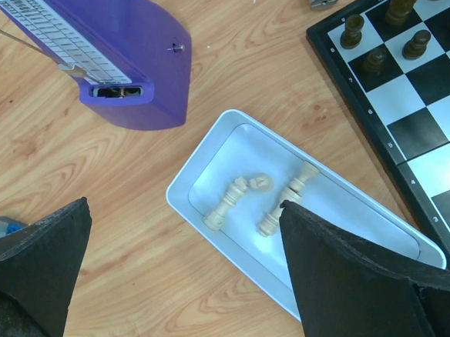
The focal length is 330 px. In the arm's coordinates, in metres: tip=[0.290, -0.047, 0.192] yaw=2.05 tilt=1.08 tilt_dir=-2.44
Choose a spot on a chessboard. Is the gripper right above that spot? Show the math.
Chessboard: at (430, 105)
Going straight down, the gripper lands at: (255, 212)
Offset right in the picture ≈ 0.141 m
Offset up in the picture ≈ 0.085 m
Picture right, in the arm's axes = (cos(yaw), sin(yaw)) = (cos(2.05), sin(2.05)) = (-0.461, 0.887)
Picture up, in the arm's axes = (-sin(yaw), cos(yaw)) = (-0.887, -0.461)
Move = offset right × picture right + offset up × picture up = 0.141 × (-0.461, 0.887) + 0.085 × (-0.887, -0.461) = (-0.140, 0.086) m
Goal = tip + move = (0.290, -0.047) + (-0.140, 0.086) = (0.150, 0.039) m
Distance to move = √((-0.140)² + 0.086²) = 0.164 m
Lined up (within 0.02 m)? 0.164 ≥ 0.02, so no
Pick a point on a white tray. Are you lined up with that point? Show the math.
White tray: at (242, 149)
Going straight down, the gripper lands at: (255, 212)
Offset right in the picture ≈ -0.012 m
Offset up in the picture ≈ 0.060 m
Picture right, in the arm's axes = (cos(yaw), sin(yaw)) = (cos(2.05), sin(2.05)) = (-0.461, 0.887)
Picture up, in the arm's axes = (-sin(yaw), cos(yaw)) = (-0.887, -0.461)
Move = offset right × picture right + offset up × picture up = -0.012 × (-0.461, 0.887) + 0.060 × (-0.887, -0.461) = (-0.048, -0.038) m
Goal = tip + move = (0.290, -0.047) + (-0.048, -0.038) = (0.242, -0.085) m
Distance to move = √((-0.048)² + (-0.038)²) = 0.061 m
Lined up (within 0.02 m)? 0.061 ≥ 0.02, so no
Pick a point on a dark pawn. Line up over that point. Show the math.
Dark pawn: at (350, 36)
Going straight down, the gripper lands at: (255, 212)
Offset right in the picture ≈ 0.086 m
Offset up in the picture ≈ 0.141 m
Picture right, in the arm's axes = (cos(yaw), sin(yaw)) = (cos(2.05), sin(2.05)) = (-0.461, 0.887)
Picture up, in the arm's axes = (-sin(yaw), cos(yaw)) = (-0.887, -0.461)
Move = offset right × picture right + offset up × picture up = 0.086 × (-0.461, 0.887) + 0.141 × (-0.887, -0.461) = (-0.165, 0.011) m
Goal = tip + move = (0.290, -0.047) + (-0.165, 0.011) = (0.125, -0.036) m
Distance to move = √((-0.165)² + 0.011²) = 0.165 m
Already lined up (within 0.02 m)? 0.165 ≥ 0.02, so no
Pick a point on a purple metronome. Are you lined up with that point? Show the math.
Purple metronome: at (115, 40)
Going straight down, the gripper lands at: (255, 212)
Offset right in the picture ≈ -0.078 m
Offset up in the picture ≈ 0.123 m
Picture right, in the arm's axes = (cos(yaw), sin(yaw)) = (cos(2.05), sin(2.05)) = (-0.461, 0.887)
Picture up, in the arm's axes = (-sin(yaw), cos(yaw)) = (-0.887, -0.461)
Move = offset right × picture right + offset up × picture up = -0.078 × (-0.461, 0.887) + 0.123 × (-0.887, -0.461) = (-0.073, -0.126) m
Goal = tip + move = (0.290, -0.047) + (-0.073, -0.126) = (0.217, -0.173) m
Distance to move = √((-0.073)² + (-0.126)²) = 0.146 m
Lined up (within 0.02 m)? 0.146 ≥ 0.02, so no
